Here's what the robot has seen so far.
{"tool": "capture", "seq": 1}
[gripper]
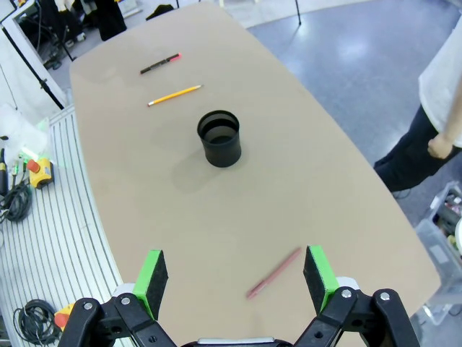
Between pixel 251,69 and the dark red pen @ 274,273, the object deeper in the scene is pixel 251,69.
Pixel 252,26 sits 215 cm from the camera.
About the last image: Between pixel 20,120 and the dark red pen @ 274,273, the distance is 90 cm.
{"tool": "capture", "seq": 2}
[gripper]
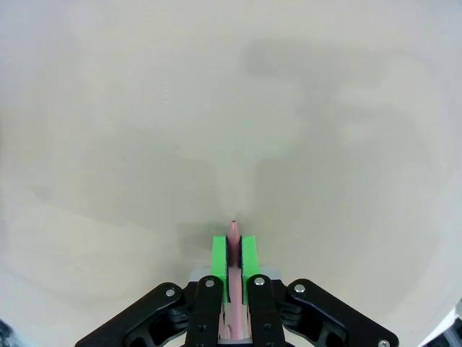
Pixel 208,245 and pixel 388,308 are 18 cm apart.
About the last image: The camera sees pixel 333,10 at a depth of 11 cm.
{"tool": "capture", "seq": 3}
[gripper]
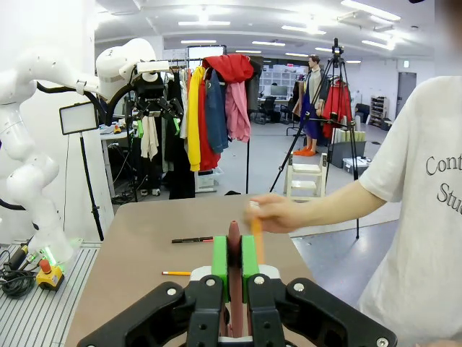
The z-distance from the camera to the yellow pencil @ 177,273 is 65 cm.
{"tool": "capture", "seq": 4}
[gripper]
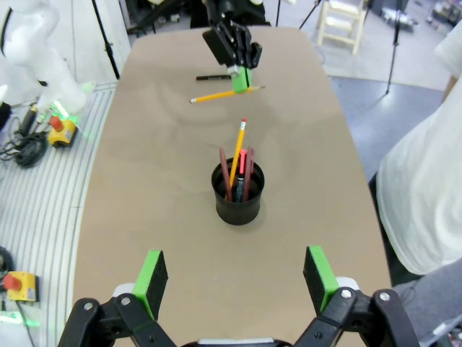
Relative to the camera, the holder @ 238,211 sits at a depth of 42 cm.
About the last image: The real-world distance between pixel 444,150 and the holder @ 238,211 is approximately 41 cm.
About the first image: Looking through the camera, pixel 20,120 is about 66 cm away.
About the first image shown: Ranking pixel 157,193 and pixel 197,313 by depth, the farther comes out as pixel 157,193.
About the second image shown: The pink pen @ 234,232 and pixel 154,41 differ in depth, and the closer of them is pixel 154,41.
